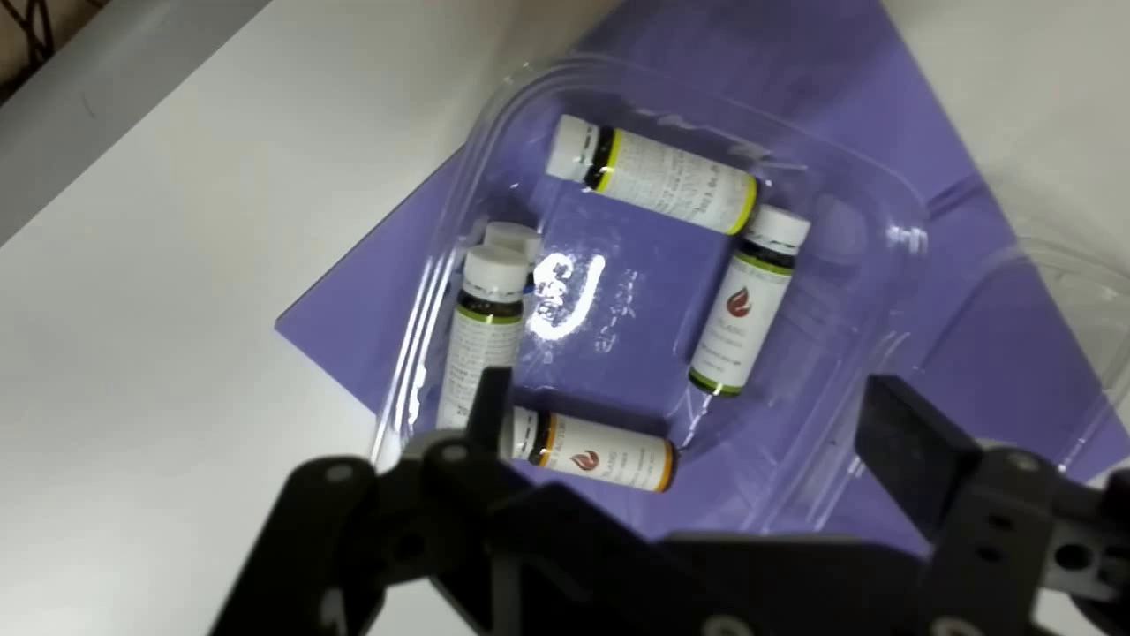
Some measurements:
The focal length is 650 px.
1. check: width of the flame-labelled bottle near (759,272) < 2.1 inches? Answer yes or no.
Yes
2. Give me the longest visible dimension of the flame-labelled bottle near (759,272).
About 3.2 inches
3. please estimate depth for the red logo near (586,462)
About 10.8 inches
